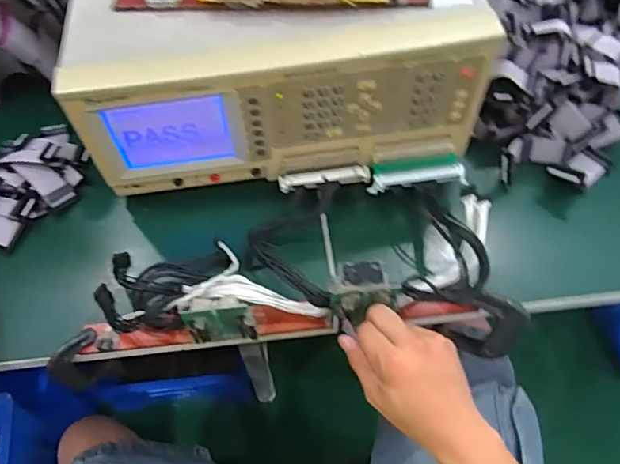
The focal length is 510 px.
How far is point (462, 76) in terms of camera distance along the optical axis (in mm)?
526

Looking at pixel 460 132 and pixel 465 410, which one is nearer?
pixel 465 410

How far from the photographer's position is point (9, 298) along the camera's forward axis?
57.9 cm

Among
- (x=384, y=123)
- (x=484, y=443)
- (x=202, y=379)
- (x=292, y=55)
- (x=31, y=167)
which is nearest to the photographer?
(x=484, y=443)

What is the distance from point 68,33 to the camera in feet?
1.659

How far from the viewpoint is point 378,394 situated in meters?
0.437

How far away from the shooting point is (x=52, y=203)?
60.5 cm

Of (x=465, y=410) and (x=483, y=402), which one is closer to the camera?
(x=465, y=410)

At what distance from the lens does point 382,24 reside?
1.663ft

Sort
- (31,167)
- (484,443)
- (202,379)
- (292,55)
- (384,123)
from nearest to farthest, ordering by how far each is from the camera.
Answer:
1. (484,443)
2. (292,55)
3. (384,123)
4. (31,167)
5. (202,379)

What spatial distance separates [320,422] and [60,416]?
584 millimetres

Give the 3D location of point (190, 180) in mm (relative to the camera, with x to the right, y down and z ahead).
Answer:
(-144, -61, 602)

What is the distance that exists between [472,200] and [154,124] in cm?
35.0

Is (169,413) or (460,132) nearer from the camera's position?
(460,132)

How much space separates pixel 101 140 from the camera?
1.725 ft

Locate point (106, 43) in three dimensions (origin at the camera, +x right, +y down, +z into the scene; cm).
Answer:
(-20.5, -18.8, 50.1)

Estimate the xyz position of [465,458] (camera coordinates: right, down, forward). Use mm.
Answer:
(124, 183, 414)

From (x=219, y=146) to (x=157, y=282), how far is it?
0.165 m

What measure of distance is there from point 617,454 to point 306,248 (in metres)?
1.119

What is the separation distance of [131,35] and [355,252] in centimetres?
33.4

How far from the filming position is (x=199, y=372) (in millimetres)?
1278

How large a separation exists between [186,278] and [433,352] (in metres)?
0.276

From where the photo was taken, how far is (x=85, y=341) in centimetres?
51.6
